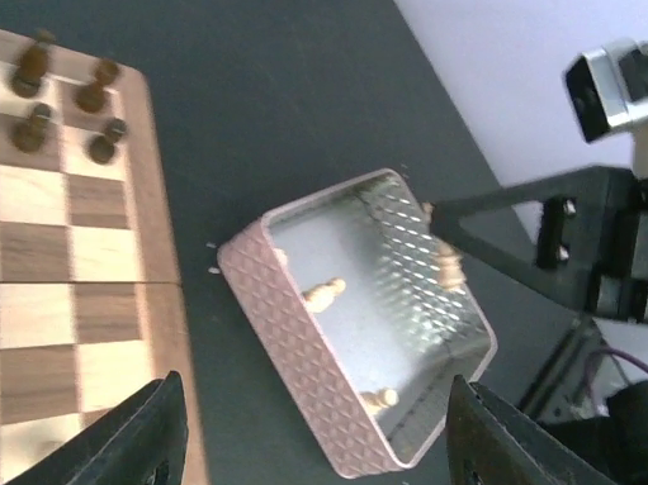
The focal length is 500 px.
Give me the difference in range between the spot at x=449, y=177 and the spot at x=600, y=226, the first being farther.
37.0 cm
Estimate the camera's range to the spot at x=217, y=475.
26.0 cm
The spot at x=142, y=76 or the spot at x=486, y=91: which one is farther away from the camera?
The spot at x=486, y=91
